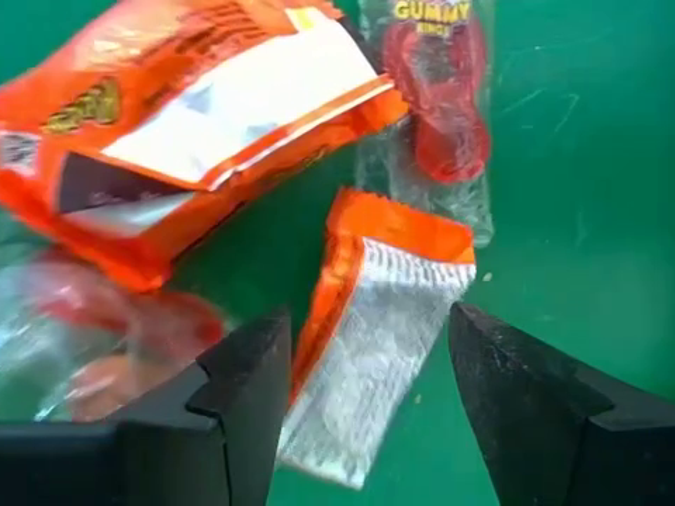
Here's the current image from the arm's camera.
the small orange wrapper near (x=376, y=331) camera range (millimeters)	112
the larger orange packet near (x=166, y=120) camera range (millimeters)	91
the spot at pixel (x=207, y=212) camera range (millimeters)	98
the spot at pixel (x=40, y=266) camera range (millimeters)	92
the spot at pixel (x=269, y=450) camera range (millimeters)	84
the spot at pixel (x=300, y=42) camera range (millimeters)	95
